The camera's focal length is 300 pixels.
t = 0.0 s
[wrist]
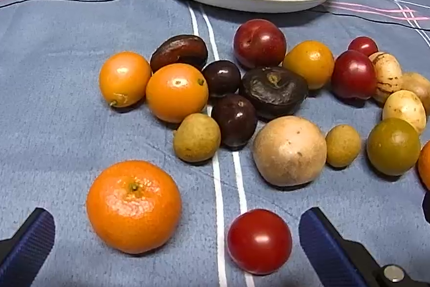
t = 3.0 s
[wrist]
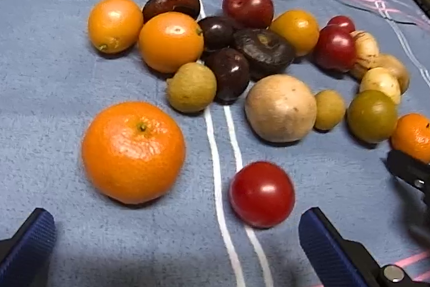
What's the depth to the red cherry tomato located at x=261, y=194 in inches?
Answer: Estimated at 5.0 inches.
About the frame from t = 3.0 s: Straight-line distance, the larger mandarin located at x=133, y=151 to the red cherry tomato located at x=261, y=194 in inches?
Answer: I'd say 2.3 inches.
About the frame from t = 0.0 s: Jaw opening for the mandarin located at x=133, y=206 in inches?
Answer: The mandarin located at x=133, y=206: about 1.7 inches.
